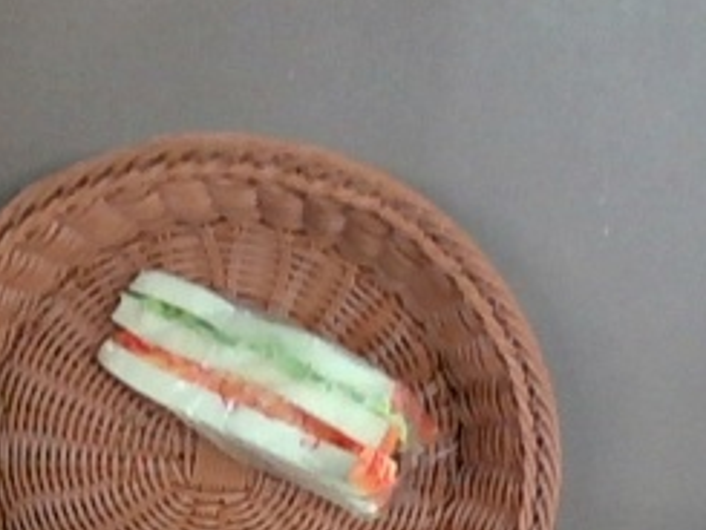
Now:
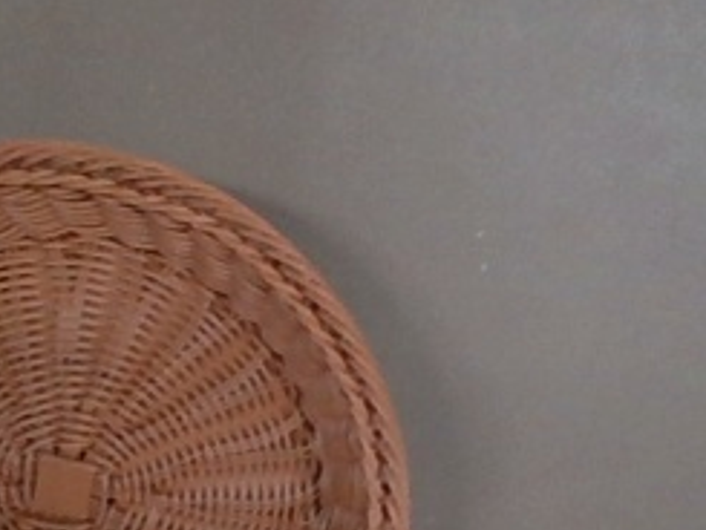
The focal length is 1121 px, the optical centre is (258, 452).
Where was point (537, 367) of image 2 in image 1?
[656, 321]
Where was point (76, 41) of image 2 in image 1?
[217, 34]
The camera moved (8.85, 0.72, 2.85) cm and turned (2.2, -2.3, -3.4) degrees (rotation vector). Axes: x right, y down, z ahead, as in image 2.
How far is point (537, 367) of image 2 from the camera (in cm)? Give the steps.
In image 1: (656, 321)
Lens distortion: small
Without the rotation = (656, 321) rotated by (-2.2, 2.3, 3.4) degrees = (712, 388)
Disparity in x = 712 - 537 = 175 px
Pixels from centre = 712 - 258 = 454 px
Depth = (focal length × move right - pixels from centre × move ahead) / disparity = (1121 × 8.85 - 454 × 2.85) / 175 = (9920.85 - 1293.9) / 175 = 8626.95 / 175 = 49.3 cm
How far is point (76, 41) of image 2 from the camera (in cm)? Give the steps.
In image 1: (217, 34)
Lens distortion: small
Without the rotation = (217, 34) rotated by (-2.2, 2.3, 3.4) degrees = (285, 82)
Disparity in x = 285 - 76 = 209 px
Pixels from centre = 285 - 258 = 27 px
Depth = (focal length × move right - pixels from centre × move ahead) / disparity = (1121 × 8.85 - 27 × 2.85) / 209 = (9920.85 - 76.95) / 209 = 9843.9 / 209 = 47.1 cm
